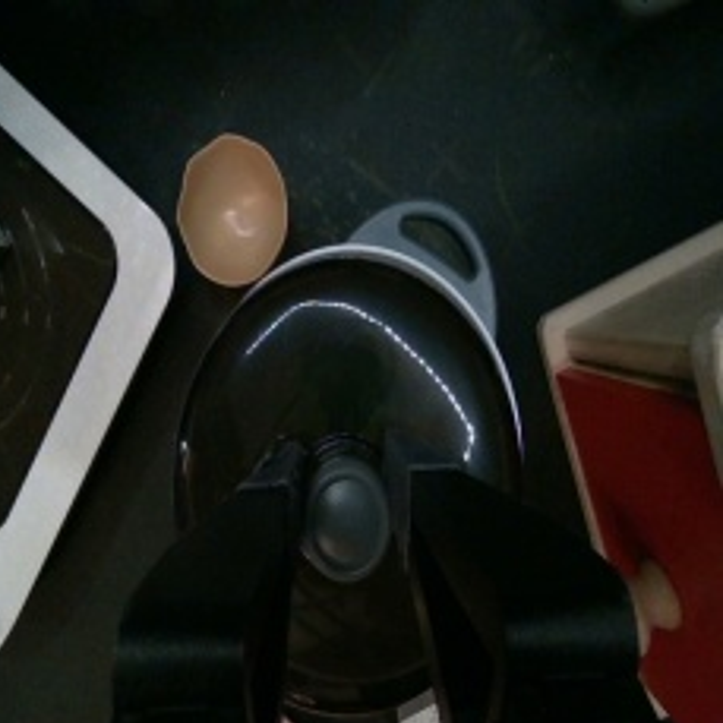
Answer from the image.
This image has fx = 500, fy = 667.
* **width (the small brown bowl):** 1.7 inches.
* **sensor-to-small brown bowl distance:** 8.1 inches.
